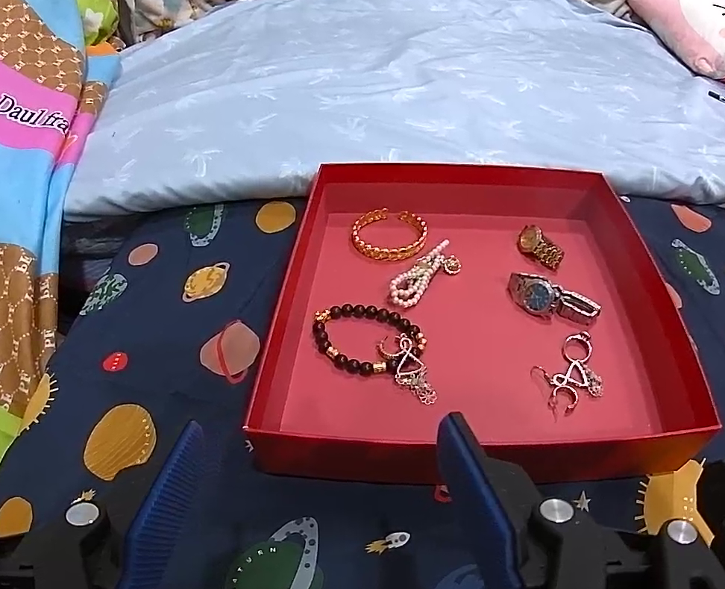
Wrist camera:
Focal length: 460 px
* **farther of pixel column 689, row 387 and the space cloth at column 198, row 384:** The space cloth at column 198, row 384
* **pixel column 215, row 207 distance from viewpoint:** 40 cm
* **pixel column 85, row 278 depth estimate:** 52 cm
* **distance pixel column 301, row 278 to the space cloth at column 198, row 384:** 10 cm
